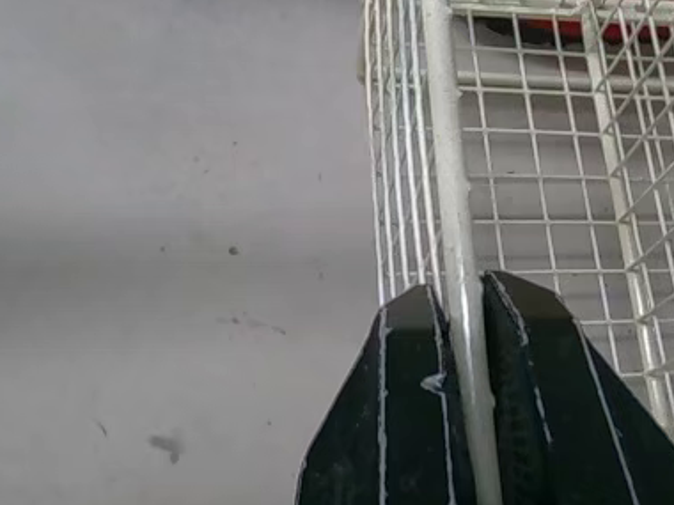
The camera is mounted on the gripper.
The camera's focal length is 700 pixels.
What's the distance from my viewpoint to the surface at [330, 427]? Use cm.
It's about 6.7 centimetres away.

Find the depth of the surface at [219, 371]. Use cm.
Roughly 17.7 centimetres.

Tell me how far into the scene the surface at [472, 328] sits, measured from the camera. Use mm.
Depth: 77 millimetres.

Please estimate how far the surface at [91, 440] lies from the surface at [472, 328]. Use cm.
~12.2 centimetres

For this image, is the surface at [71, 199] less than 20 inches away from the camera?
yes

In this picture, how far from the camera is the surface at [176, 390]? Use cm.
17.4 centimetres.

